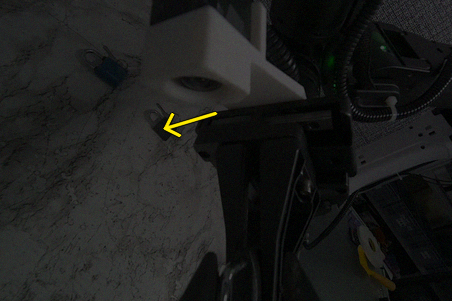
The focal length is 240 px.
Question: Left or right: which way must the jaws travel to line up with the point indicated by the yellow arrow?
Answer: left

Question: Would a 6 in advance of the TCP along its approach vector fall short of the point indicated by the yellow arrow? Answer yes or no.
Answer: Yes.

